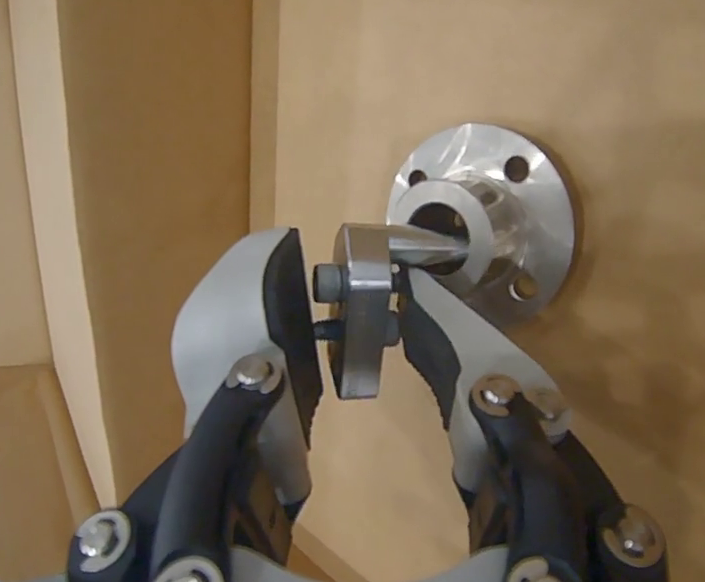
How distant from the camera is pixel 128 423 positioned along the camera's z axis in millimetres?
193

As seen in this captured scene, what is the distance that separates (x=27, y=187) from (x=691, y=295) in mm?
366

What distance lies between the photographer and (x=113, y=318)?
17.5 centimetres

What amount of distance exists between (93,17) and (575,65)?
13.9 centimetres

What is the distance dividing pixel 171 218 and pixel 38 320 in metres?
0.230

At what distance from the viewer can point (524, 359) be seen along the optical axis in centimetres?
9.9

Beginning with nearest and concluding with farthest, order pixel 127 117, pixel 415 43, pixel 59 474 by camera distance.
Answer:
pixel 415 43, pixel 127 117, pixel 59 474

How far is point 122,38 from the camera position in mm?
149

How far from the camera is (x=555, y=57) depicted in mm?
108

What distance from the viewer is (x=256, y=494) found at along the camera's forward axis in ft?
0.273

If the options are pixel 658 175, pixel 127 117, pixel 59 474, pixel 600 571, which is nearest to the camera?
pixel 600 571

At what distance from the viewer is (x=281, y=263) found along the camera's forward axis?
0.371ft

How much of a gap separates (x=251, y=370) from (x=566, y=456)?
0.199ft

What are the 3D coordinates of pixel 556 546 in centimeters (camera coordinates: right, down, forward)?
(2.9, 3.6, 6.7)

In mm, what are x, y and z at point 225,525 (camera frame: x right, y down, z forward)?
(-19, 35, 71)

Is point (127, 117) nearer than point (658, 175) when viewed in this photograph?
No

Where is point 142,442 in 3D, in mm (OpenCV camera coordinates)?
(-89, 64, 200)

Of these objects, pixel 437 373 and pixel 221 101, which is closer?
pixel 437 373

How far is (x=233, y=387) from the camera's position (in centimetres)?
9.2

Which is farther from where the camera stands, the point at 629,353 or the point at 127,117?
the point at 127,117

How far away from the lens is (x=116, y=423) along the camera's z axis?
189 mm

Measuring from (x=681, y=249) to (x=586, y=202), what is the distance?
0.073ft

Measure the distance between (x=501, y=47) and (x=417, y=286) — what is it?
0.204 ft
